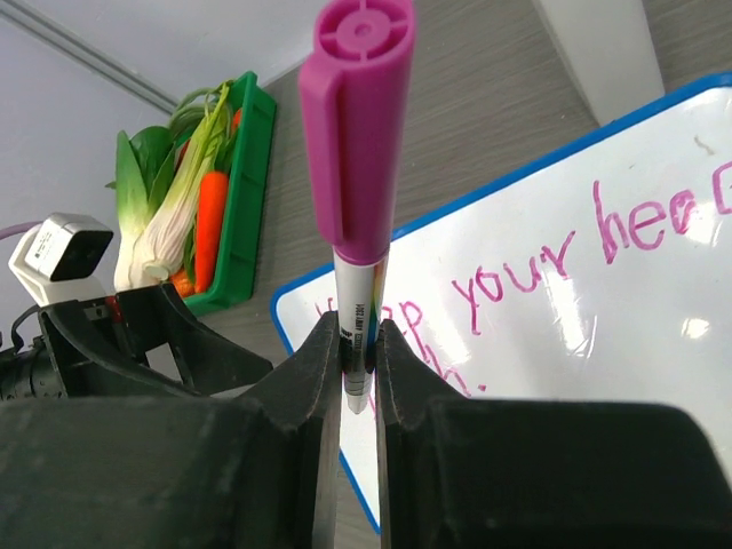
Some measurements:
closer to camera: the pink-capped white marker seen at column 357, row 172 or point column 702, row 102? pink-capped white marker seen at column 357, row 172
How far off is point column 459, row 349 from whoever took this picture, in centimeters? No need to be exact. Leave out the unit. 26
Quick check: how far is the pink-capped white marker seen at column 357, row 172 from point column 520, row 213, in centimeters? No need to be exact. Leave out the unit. 19
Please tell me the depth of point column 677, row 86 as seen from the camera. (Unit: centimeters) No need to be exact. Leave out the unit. 33
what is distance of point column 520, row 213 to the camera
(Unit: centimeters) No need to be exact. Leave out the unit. 23
